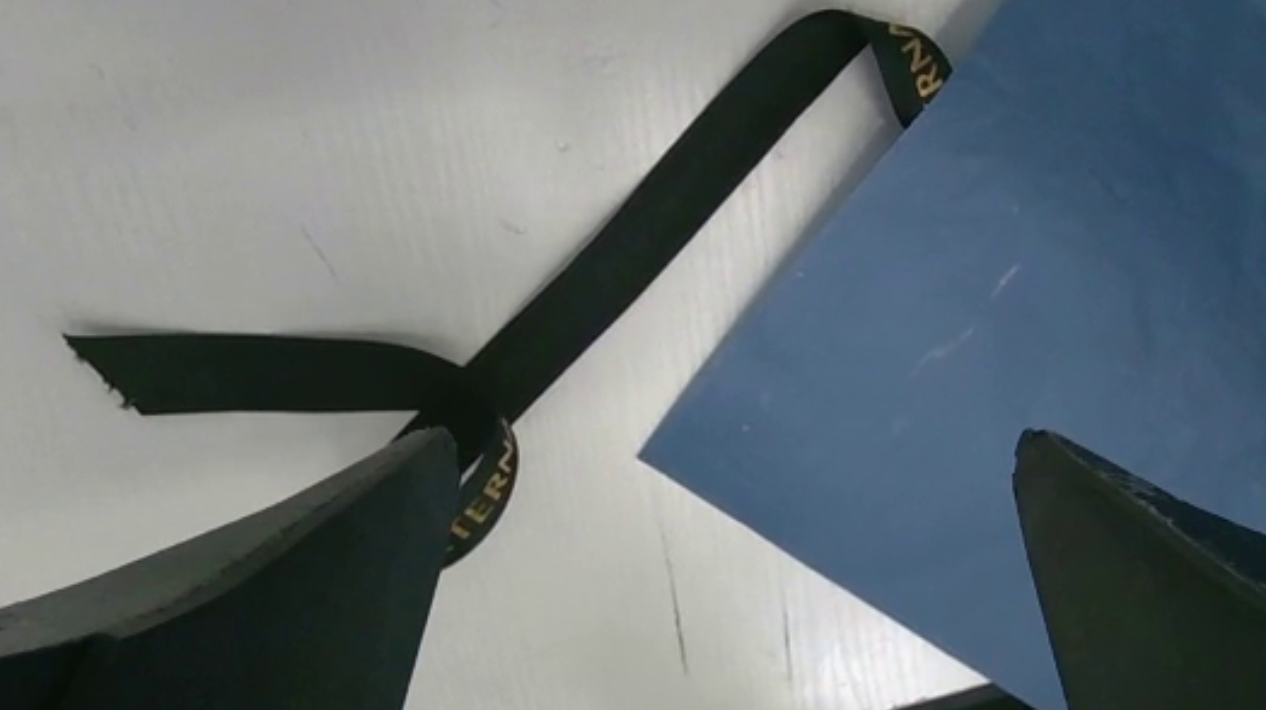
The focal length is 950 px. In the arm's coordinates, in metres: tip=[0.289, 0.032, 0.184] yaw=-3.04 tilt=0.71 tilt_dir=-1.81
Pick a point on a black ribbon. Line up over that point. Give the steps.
Black ribbon: pixel (641, 235)
Spot straight below the gripper: (596, 287)
Gap right in the image ≈ 0.015 m
Gap up in the image ≈ 0.017 m
Image right, in the arm's axes = (cos(yaw), sin(yaw)) = (cos(-3.04), sin(-3.04)) = (-0.995, -0.101)
Image up, in the arm's axes = (-sin(yaw), cos(yaw)) = (0.101, -0.995)
Move = gap right · image right + gap up · image up = 0.015 · (-0.995, -0.101) + 0.017 · (0.101, -0.995) = (-0.013, -0.018) m
Goal = tip + move = (0.289, 0.032) + (-0.013, -0.018) = (0.276, 0.014) m
Length of the move = √((-0.013)² + (-0.018)²) = 0.022 m
Lined up before the move (within 0.02 m)? 0.022 ≥ 0.02, so no
